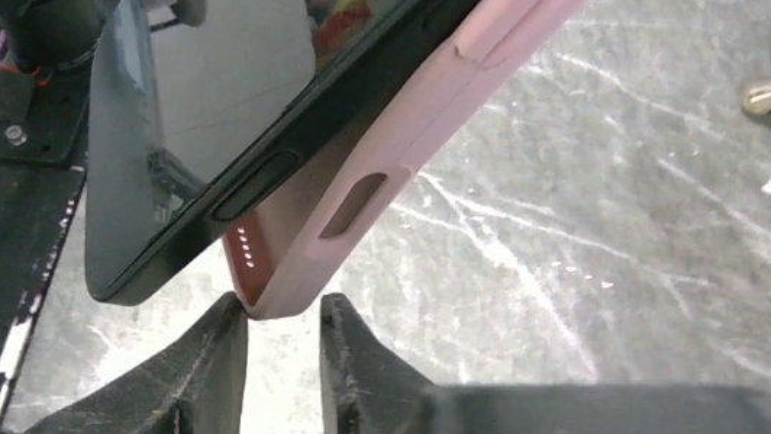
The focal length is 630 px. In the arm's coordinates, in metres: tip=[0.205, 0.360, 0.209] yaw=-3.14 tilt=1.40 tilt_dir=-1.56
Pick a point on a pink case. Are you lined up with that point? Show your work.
Pink case: pixel (292, 241)
Where the gripper would land, going straight down: (285, 307)
Offset right in the image ≈ 0.003 m
Offset up in the image ≈ -0.003 m
Image right, in the arm's axes = (cos(yaw), sin(yaw)) = (cos(-3.14), sin(-3.14)) = (-1.000, -0.002)
Image up, in the arm's axes = (-sin(yaw), cos(yaw)) = (0.002, -1.000)
Move = offset right × image right + offset up × image up = 0.003 × (-1.000, -0.002) + (-0.003) × (0.002, -1.000) = (-0.003, 0.003) m
Target = tip + move = (0.205, 0.360) + (-0.003, 0.003) = (0.202, 0.363) m
Length of the move = √((-0.003)² + 0.003²) = 0.004 m
Lined up (within 0.02 m)? 0.004 < 0.02, so yes
